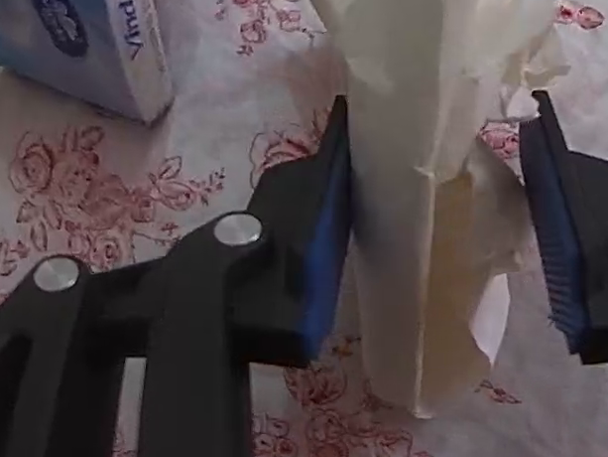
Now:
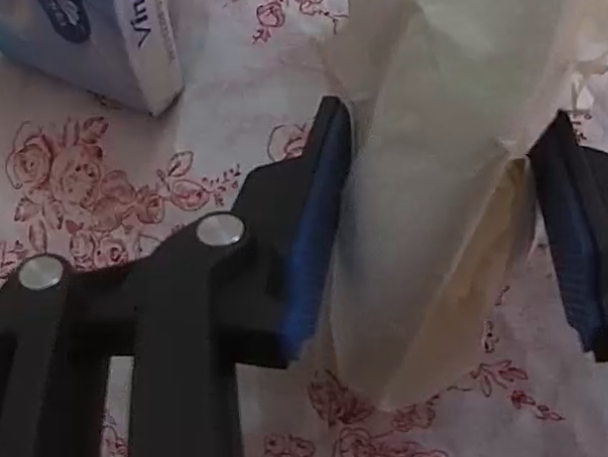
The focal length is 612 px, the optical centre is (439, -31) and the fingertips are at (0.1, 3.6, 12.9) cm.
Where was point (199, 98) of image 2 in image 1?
[188, 108]
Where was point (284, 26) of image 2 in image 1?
[265, 41]
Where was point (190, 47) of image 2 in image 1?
[181, 61]
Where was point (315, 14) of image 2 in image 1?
[294, 30]
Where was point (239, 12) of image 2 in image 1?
[225, 29]
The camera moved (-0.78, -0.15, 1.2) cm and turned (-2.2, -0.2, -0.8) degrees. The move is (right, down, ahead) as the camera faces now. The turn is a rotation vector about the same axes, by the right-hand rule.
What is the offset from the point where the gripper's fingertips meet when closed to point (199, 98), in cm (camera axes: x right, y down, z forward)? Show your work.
Match in image 1: (188, 108)
Lens distortion: too large to triangulate
Estimated depth ≈ 13.8 cm
Right of the camera ≈ -5.8 cm
Down from the camera ≈ 3.1 cm
Offset = (right, down, depth) - fingertips = (-5.8, 3.1, 13.8) - (0.1, 3.6, 12.9) = (-5.9, -0.5, 0.9) cm
Between the fingers? no
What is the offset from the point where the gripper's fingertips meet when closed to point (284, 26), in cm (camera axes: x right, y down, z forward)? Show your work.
Match in image 1: (265, 41)
Lens distortion: small
Corrected for the turn = (265, 41) rotated by (2.2, 0.2, 0.8) degrees = (267, 15)
Parallax in x = 267 - 284 = -17 px
Pixels from centre = 267 - 439 = -172 px
Depth = (focal length * move right - pixels from centre * move ahead) / parallax = (612 * (-0.78) - (-172) * 1.2) / (-17) = (-477.36 - (-206.4)) / (-17) = -270.96 / (-17) = 15.9 cm
Right of the camera = (x - centre x) * depth / focal length = (284 - 439) * 15.9 / 612 = -4.0 cm
Down from the camera = (y - centre y) * depth / focal length = (26 - (-31)) * 15.9 / 612 = 1.5 cm
Offset = (right, down, depth) - fingertips = (-4.0, 1.5, 15.9) - (0.1, 3.6, 12.9) = (-4.1, -2.1, 3.0) cm
Between the fingers? no
